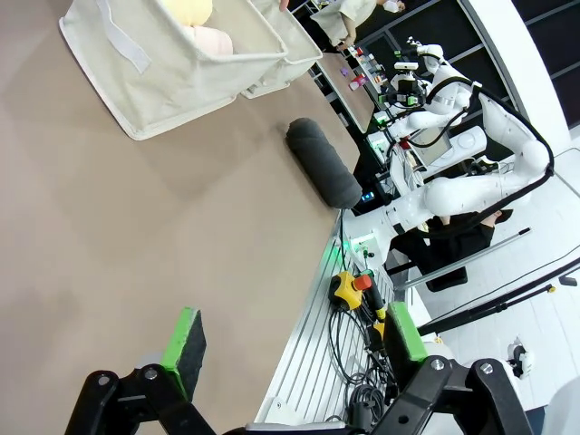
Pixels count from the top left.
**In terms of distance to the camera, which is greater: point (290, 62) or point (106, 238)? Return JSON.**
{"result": "point (290, 62)"}

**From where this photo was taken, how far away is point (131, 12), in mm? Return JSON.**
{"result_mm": 263}

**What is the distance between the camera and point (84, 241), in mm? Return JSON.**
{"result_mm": 248}

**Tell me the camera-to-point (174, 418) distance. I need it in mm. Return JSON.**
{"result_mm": 76}

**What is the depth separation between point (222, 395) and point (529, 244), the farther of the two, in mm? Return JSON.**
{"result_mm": 2392}

